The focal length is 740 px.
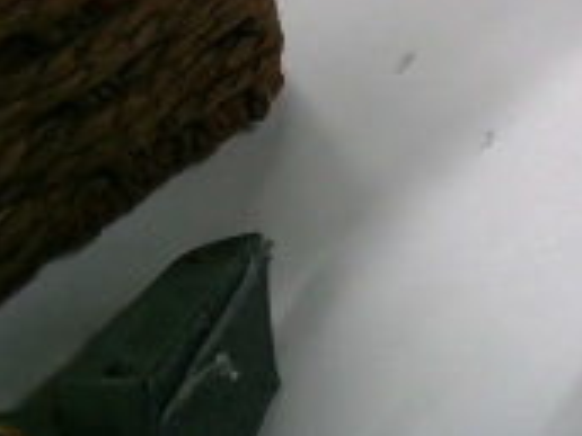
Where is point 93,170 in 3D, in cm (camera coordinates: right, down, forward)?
(-2.7, -0.7, 11.0)

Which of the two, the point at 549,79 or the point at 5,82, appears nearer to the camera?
the point at 5,82

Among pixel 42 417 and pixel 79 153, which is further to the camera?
pixel 79 153

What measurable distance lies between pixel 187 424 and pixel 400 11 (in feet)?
0.31

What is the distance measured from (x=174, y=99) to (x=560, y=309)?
2.51 inches

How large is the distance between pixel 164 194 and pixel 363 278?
3.6 cm

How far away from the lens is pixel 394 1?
0.14 metres

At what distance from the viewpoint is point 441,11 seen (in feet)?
0.45

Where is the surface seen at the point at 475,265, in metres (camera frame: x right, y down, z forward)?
(0.028, 0.007, 0.108)

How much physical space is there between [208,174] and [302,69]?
2.7 centimetres

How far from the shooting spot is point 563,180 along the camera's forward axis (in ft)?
0.37

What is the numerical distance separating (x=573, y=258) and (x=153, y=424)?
0.07m

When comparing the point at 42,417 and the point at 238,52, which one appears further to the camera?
the point at 238,52

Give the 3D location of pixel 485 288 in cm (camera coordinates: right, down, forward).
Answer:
(2.9, 1.1, 10.6)

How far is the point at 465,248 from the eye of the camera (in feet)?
0.36

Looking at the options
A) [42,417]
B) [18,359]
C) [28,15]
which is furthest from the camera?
[18,359]

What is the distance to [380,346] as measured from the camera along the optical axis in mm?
105

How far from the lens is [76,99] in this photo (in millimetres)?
102

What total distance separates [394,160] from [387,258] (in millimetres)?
18

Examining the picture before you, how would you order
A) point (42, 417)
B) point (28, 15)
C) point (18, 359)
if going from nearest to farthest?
1. point (42, 417)
2. point (28, 15)
3. point (18, 359)

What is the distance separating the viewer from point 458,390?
0.10 metres

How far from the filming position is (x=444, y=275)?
10.8 cm

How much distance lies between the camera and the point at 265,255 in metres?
0.09
